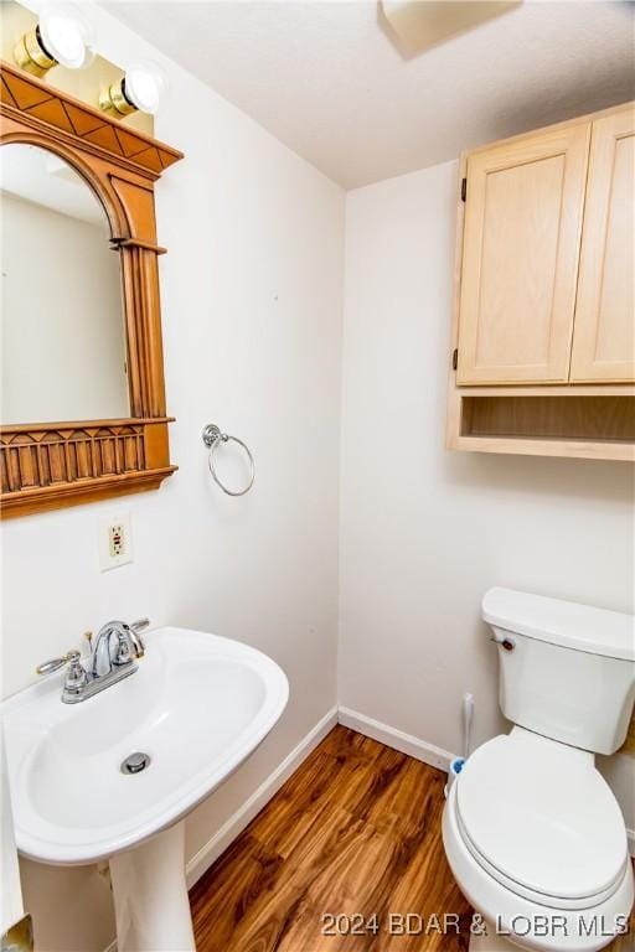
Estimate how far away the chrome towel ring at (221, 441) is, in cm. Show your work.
Edges: (217, 425), (233, 498)
Real span ≈ 21.9 cm
Span in pixels = sqrt((233 - 217)^2 + (498 - 425)^2) = 75 px
Focal length ≈ 460 px
Distance from the camera = focal length * real span / span in pixels = 460 * 21.9 / 75 = 134.3 cm
